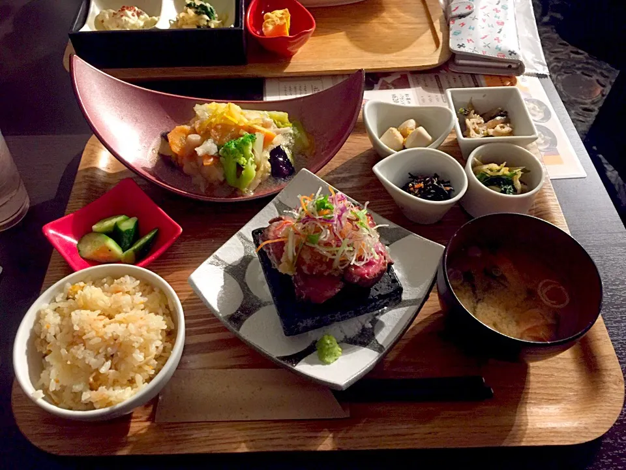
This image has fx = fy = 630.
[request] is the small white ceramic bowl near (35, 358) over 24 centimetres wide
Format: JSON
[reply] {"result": false}
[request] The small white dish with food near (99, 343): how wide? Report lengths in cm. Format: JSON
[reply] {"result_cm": 11.1}
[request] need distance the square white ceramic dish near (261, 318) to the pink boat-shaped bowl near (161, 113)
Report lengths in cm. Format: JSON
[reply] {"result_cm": 22.9}
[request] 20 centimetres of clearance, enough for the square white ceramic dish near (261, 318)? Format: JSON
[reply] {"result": true}
